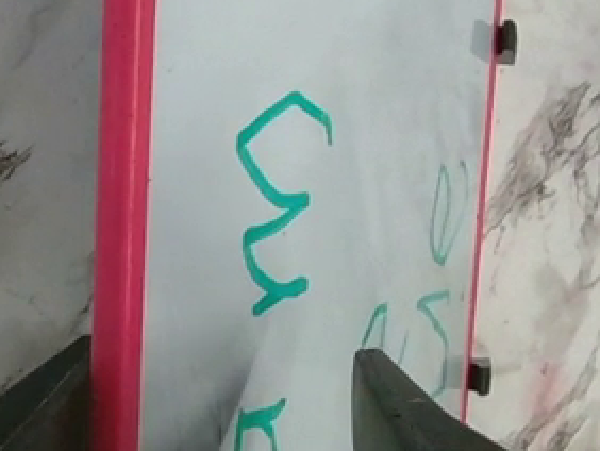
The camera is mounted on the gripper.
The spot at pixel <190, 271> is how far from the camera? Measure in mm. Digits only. 135
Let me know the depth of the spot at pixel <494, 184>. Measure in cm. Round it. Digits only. 42
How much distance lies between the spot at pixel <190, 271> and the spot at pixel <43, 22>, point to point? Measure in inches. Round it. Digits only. 7
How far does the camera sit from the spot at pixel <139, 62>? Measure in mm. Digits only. 117
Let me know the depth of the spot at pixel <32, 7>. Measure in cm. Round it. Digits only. 28
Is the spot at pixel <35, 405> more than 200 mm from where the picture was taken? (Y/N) N
